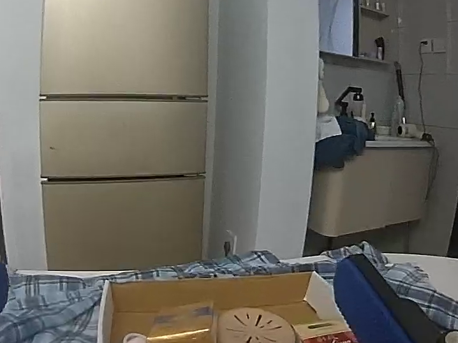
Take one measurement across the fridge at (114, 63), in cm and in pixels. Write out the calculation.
True size ≈ 51.8 cm
Endpoints: (40, 63), (207, 65)
Apparent size = √((207 − 40)² + (65 − 63)²) = 167 px
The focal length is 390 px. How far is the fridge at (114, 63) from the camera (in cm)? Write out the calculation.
Distance = focal length × true size ÷ apparent size = 390 × 51.8 ÷ 167 = 121.0 cm
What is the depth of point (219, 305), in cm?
41.2
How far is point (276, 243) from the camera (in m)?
1.495
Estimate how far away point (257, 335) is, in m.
0.325
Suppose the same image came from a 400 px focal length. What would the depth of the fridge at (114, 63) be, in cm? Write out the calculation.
Distance = focal length × true size ÷ apparent size = 400 × 51.8 ÷ 167 = 124.1 cm
